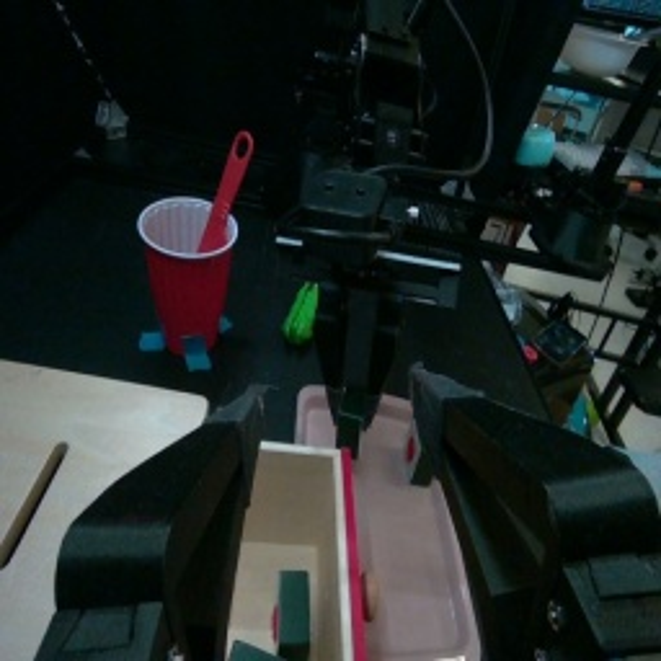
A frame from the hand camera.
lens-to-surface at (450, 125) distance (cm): 87.5
